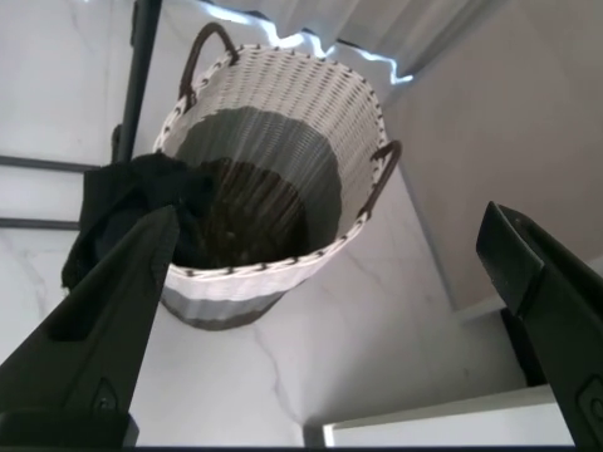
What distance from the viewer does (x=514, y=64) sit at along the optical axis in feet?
3.73

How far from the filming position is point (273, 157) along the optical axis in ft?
3.01

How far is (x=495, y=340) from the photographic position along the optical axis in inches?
49.66

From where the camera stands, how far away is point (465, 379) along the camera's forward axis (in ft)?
3.73

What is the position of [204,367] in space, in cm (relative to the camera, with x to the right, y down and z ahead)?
(-20.3, 29.4, 84.0)

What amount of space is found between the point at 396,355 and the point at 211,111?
2.511 ft

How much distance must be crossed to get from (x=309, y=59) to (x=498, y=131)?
2.272ft

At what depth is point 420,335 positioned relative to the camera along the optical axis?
3.725 feet

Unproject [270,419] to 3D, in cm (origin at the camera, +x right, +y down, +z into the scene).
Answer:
(-6.5, 41.0, 85.3)

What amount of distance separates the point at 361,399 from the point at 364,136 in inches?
24.37

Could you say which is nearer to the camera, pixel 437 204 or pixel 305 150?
pixel 305 150

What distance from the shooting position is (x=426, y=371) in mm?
1090

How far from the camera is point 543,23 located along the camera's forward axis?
108.0cm

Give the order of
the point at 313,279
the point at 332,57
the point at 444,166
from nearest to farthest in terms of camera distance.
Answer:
the point at 313,279 → the point at 444,166 → the point at 332,57

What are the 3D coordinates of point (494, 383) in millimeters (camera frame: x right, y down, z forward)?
(564, 461, 1181)

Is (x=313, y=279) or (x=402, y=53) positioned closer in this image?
(x=313, y=279)

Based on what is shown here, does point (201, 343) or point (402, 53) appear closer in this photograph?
point (201, 343)

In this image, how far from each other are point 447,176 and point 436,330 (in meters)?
0.47

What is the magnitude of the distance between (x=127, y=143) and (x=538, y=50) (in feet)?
3.50

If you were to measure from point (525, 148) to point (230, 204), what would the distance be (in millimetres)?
799

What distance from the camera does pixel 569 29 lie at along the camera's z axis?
102.7 cm

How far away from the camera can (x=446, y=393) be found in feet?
3.56

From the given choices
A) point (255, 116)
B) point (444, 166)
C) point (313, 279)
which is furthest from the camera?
point (444, 166)
